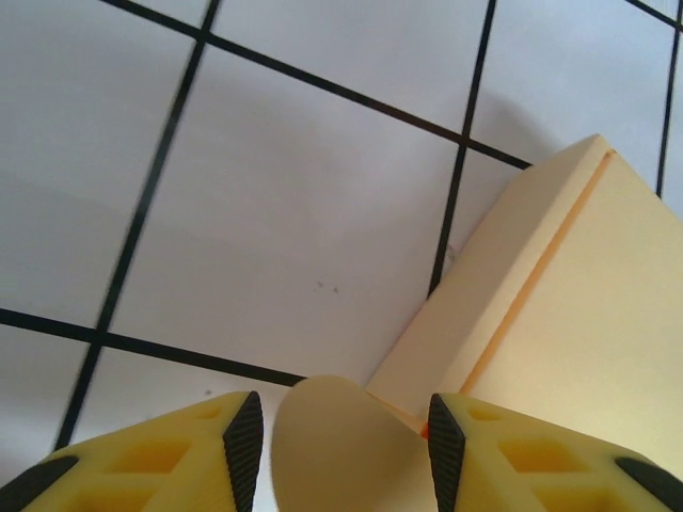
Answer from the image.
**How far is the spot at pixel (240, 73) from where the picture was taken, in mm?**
140 mm

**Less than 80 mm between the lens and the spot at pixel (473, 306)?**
nope

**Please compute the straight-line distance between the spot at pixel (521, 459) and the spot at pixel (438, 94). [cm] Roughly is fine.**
13 cm

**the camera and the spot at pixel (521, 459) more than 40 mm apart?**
yep

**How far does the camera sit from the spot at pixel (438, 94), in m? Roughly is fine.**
0.16 m

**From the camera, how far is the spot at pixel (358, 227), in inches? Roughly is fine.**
6 in

